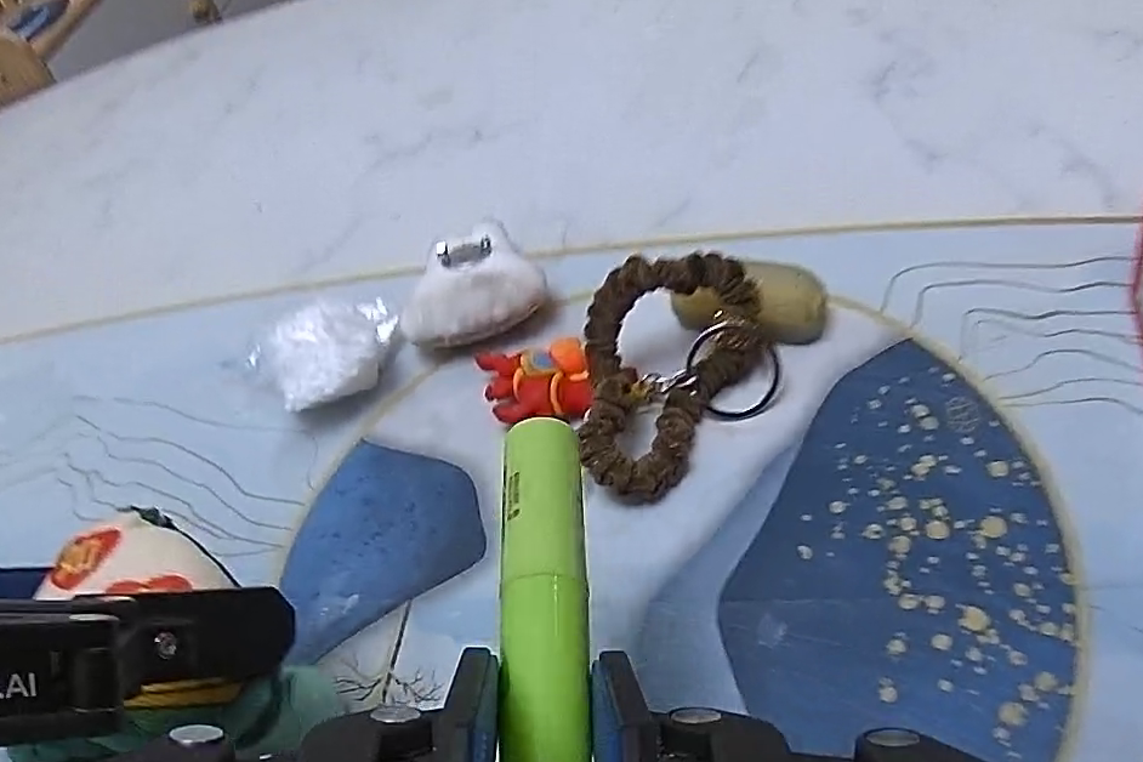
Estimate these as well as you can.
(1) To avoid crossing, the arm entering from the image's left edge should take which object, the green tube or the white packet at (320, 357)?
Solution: The white packet.
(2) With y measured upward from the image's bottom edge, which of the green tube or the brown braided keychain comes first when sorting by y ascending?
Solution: The green tube.
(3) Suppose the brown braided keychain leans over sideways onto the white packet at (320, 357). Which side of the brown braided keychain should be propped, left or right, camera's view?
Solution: Left.
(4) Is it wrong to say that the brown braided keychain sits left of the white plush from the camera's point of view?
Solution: Yes.
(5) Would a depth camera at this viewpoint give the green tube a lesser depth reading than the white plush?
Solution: Yes.
